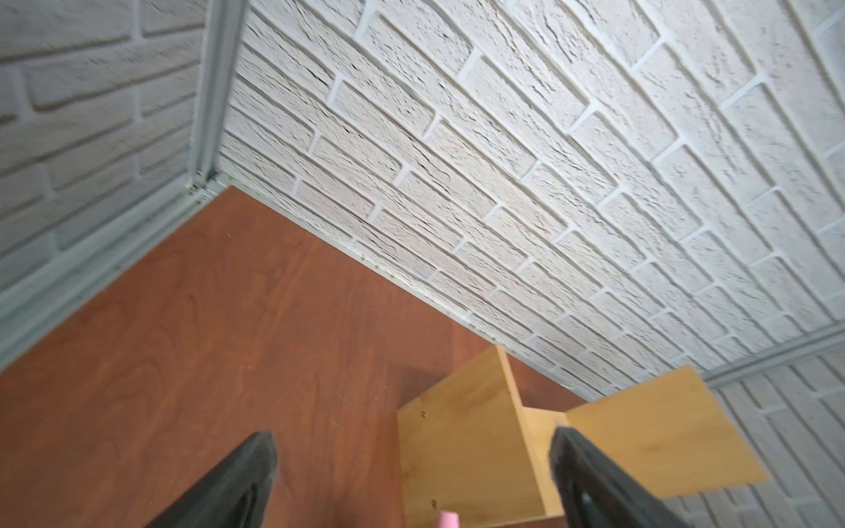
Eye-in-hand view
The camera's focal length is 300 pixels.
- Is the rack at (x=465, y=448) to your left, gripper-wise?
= No.
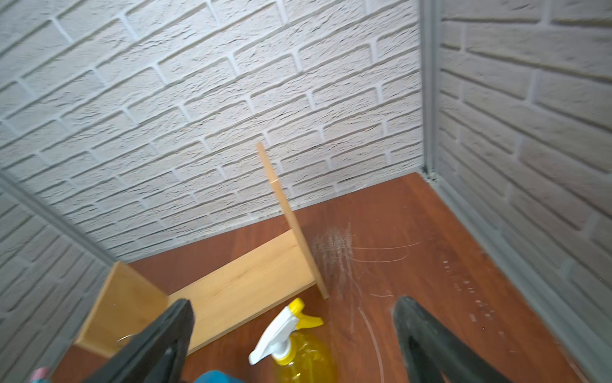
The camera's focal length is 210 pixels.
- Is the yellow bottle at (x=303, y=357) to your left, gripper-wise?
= No.
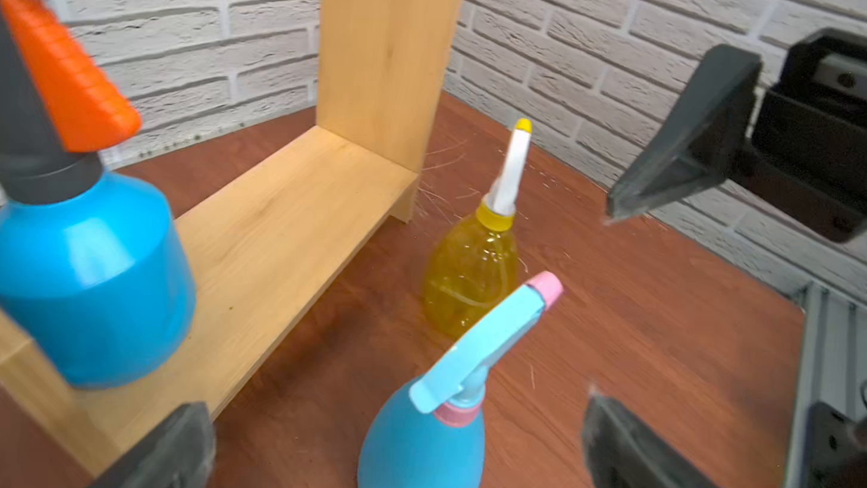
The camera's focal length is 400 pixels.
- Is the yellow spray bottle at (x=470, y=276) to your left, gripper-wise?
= No.
